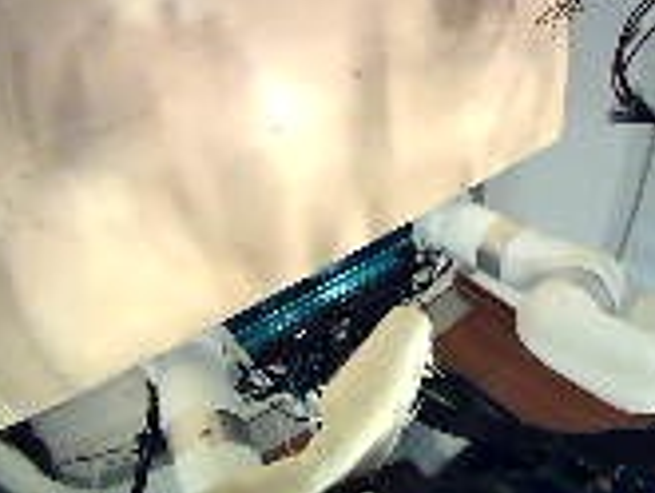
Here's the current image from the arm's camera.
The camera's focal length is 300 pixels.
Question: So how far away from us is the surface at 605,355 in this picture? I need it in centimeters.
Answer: 20.5 cm

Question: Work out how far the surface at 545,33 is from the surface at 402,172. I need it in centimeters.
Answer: 39.3 cm

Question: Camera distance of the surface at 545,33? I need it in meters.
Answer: 0.346 m

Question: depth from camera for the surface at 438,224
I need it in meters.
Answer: 0.467 m

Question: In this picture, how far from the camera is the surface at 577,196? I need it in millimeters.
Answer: 922 mm

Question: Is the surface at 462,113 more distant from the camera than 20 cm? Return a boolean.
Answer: true

